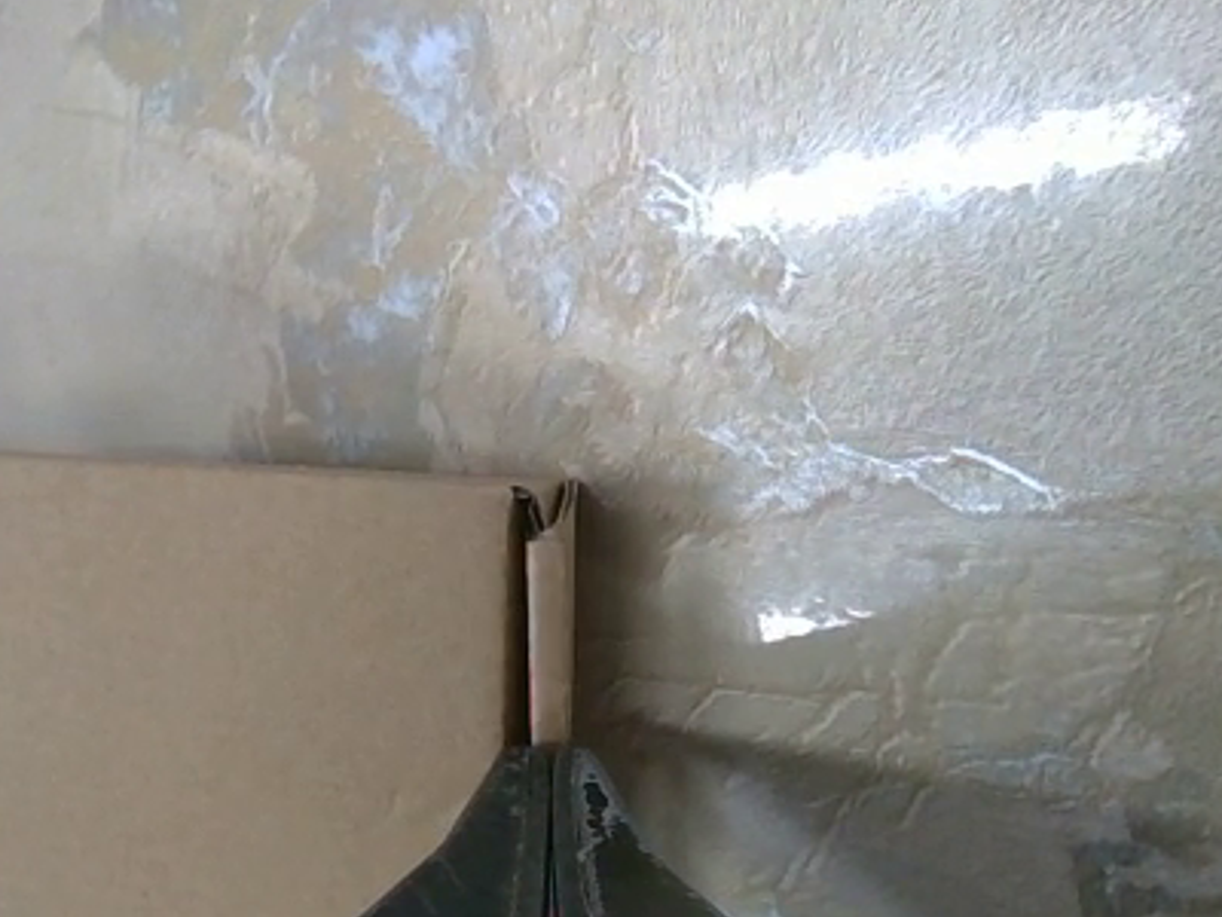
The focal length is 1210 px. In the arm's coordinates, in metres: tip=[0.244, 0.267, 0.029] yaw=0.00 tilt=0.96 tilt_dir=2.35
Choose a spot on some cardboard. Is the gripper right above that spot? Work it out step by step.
Cardboard: at (102, 716)
Spot straight below the gripper: (655, 737)
Error right in the picture ≈ -0.056 m
Error up in the picture ≈ 0.002 m
Picture right, in the arm's axes = (cos(yaw), sin(yaw)) = (cos(0.00), sin(0.00)) = (1.000, 0.000)
Picture up, in the arm's axes = (-sin(yaw), cos(yaw)) = (0.000, 1.000)
Move = error right × picture right + error up × picture up = -0.056 × (1.000, 0.000) + 0.002 × (0.000, 1.000) = (-0.056, 0.002) m
Target = tip + move = (0.244, 0.267) + (-0.056, 0.002) = (0.188, 0.269) m
Length of the move = √((-0.056)² + 0.002²) = 0.056 m
Lined up (within 0.02 m)? 0.056 ≥ 0.02, so no
